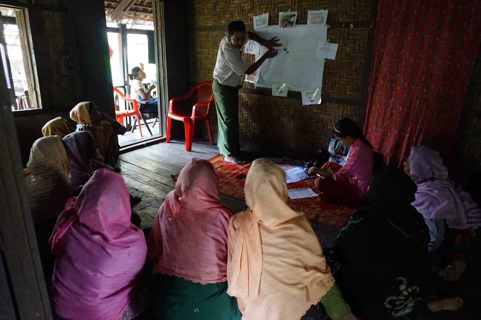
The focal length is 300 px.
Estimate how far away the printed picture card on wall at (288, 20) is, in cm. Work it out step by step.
Edge pixels: (278, 19), (296, 19)
Real size ≈ 20.5 cm
Size in the image = 296 − 278 = 18 px
Depth = focal length × real size ÷ size in the image = 300 × 20.5 ÷ 18 = 341.7 cm
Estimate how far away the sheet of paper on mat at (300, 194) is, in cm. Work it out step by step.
Edge pixels: (288, 197), (316, 194)
Real size ≈ 27.8 cm
Size in the image = √((316 − 288)² + (197 − 194)²) = 28 px
Depth = focal length × real size ÷ size in the image = 300 × 27.8 ÷ 28 = 297.9 cm
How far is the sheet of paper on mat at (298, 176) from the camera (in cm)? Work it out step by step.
Edge pixels: (286, 181), (308, 175)
Real size ≈ 26.1 cm
Size in the image = √((308 − 286)² + (181 − 175)²) = 23 px
Depth = focal length × real size ÷ size in the image = 300 × 26.1 ÷ 23 = 340.4 cm
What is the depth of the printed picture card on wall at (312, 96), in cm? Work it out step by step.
Edge pixels: (301, 97), (321, 97)
Real size ≈ 23.5 cm
Size in the image = 321 − 301 = 20 px
Depth = focal length × real size ÷ size in the image = 300 × 23.5 ÷ 20 = 352.5 cm
